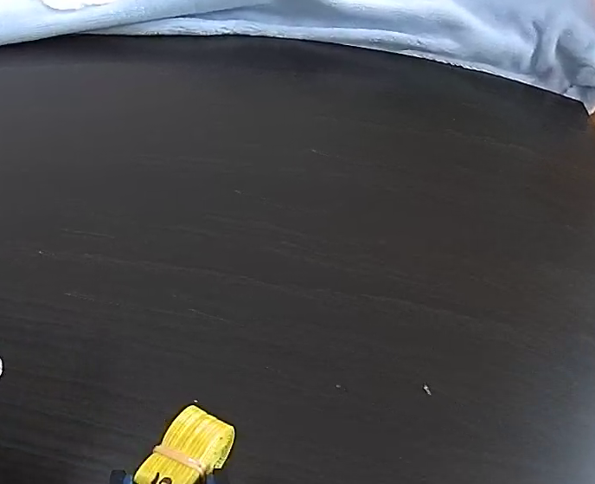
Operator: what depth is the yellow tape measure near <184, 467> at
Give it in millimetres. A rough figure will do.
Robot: 109
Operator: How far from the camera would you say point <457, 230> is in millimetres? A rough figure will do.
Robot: 256
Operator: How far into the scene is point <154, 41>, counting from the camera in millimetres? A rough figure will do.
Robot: 358
